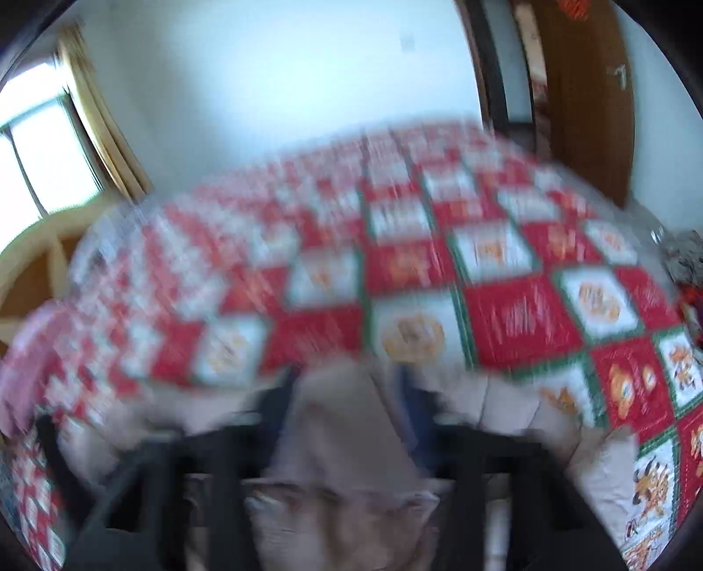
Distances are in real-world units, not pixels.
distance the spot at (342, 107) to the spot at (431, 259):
5.5 feet
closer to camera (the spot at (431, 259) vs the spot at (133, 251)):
the spot at (431, 259)
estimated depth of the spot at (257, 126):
5.0 feet
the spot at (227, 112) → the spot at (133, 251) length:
4.1 feet
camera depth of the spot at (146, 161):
4.7 feet
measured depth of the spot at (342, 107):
4.7 feet
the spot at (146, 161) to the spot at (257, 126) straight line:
2.9 feet
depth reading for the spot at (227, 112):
4.7 feet
